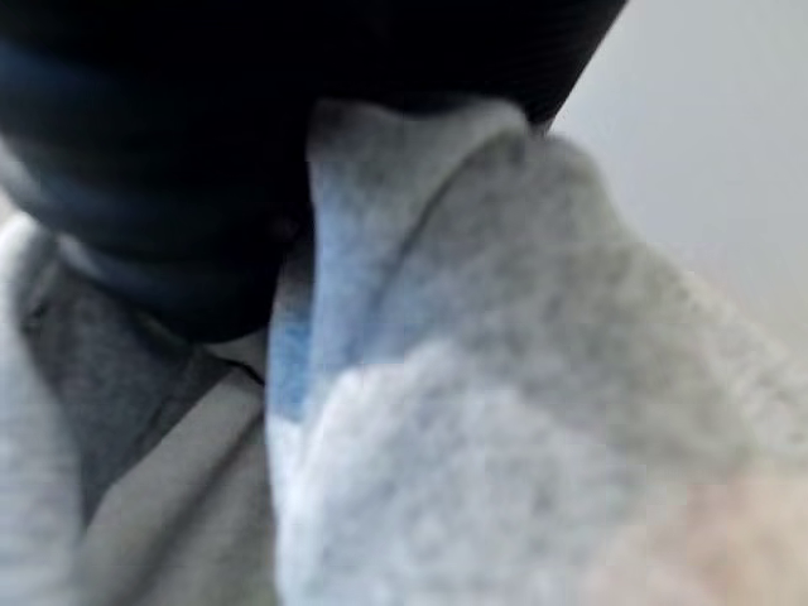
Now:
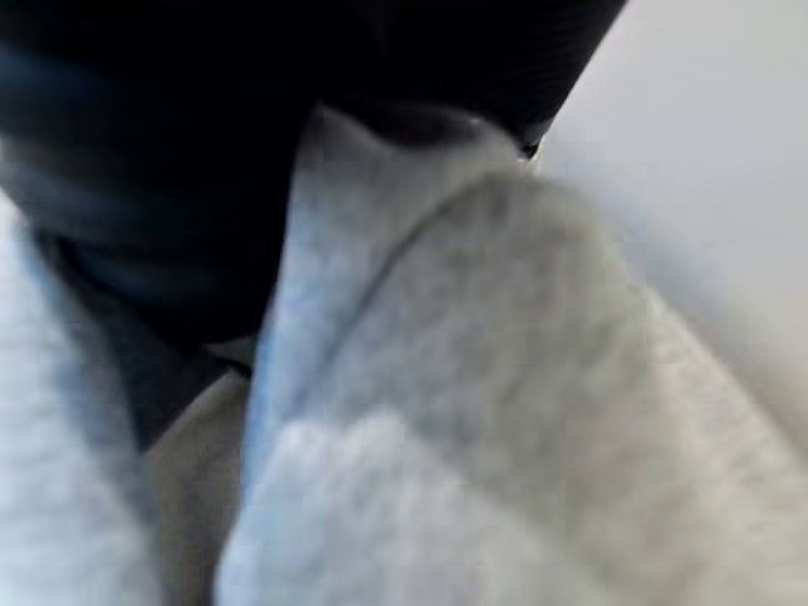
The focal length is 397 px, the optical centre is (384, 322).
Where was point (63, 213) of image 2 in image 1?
on the gripper
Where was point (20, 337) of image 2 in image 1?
out of view
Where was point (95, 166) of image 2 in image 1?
on the gripper
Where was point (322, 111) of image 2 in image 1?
on the gripper
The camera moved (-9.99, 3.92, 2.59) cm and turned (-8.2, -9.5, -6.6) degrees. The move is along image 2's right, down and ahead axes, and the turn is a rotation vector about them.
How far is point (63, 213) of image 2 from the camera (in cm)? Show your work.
Match in image 1: it moves with the camera, so can't triangulate
Depth ≈ 7.8 cm
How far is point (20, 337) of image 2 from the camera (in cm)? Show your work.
Match in image 1: out of view, so can't triangulate
Depth ≈ 8.4 cm
